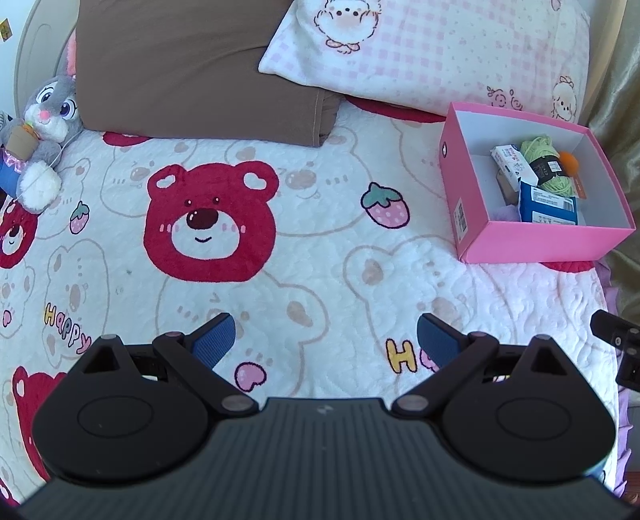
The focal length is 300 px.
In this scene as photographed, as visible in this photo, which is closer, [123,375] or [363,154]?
[123,375]

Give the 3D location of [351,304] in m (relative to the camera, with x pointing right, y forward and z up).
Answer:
(0.034, 0.357, -0.069)

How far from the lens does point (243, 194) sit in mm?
439

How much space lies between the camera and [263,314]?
356 mm

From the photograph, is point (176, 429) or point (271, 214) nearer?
point (176, 429)

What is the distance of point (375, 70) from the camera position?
0.394 metres

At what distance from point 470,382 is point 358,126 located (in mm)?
477

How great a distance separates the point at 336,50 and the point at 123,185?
450mm

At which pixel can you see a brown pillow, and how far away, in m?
(192, 67), 0.417 m

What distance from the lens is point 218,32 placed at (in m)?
0.391

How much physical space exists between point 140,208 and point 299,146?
29.4 centimetres

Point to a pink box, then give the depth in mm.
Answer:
[536,246], 309 mm

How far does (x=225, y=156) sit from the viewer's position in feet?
1.551

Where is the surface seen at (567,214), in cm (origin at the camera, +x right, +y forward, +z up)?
(35.0, 32.0, 4.7)

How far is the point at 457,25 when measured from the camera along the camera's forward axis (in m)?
0.360

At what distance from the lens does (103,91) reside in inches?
17.43

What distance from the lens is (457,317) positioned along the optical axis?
1.097 ft

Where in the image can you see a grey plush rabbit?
(40, 135)

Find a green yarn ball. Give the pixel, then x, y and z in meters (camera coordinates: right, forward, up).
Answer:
(546,166), at (0.335, 0.345, 0.122)

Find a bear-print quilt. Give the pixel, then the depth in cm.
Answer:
(279, 260), 39.1 cm

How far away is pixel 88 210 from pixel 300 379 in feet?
1.670

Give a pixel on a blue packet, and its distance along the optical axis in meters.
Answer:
(548,204), 0.325 meters
